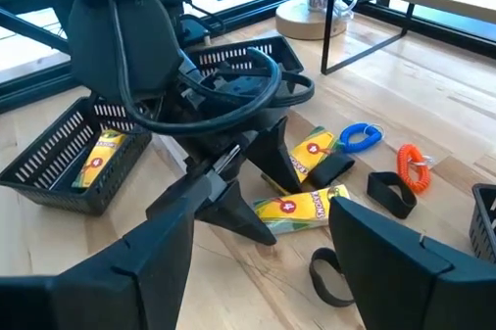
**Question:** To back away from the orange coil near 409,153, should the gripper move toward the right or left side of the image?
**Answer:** left

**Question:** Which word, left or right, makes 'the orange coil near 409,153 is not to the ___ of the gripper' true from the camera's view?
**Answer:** left

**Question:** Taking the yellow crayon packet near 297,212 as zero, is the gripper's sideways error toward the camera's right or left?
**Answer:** left

